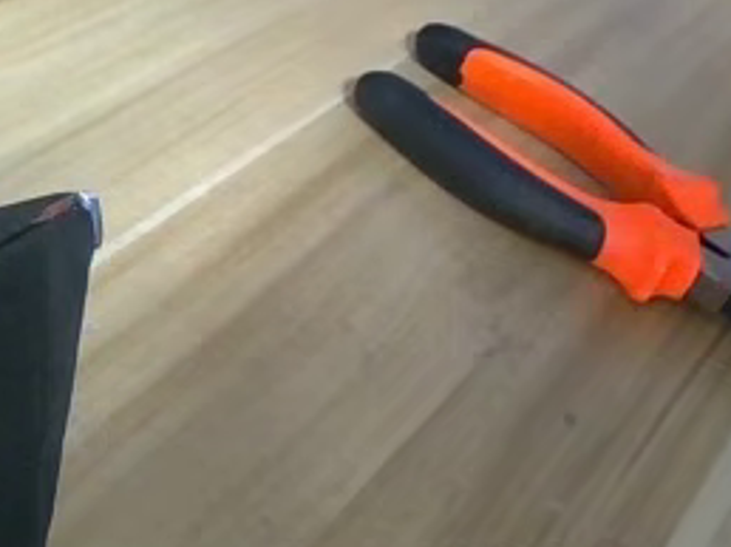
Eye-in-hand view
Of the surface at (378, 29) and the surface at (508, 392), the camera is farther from the surface at (378, 29).
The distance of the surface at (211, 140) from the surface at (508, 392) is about 10.1 centimeters.
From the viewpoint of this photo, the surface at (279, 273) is 27.1 centimeters away.
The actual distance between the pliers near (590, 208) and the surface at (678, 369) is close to 4.6 centimeters.
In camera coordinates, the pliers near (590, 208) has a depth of 29.0 centimeters.
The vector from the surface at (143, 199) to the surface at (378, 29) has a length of 10.7 centimeters.
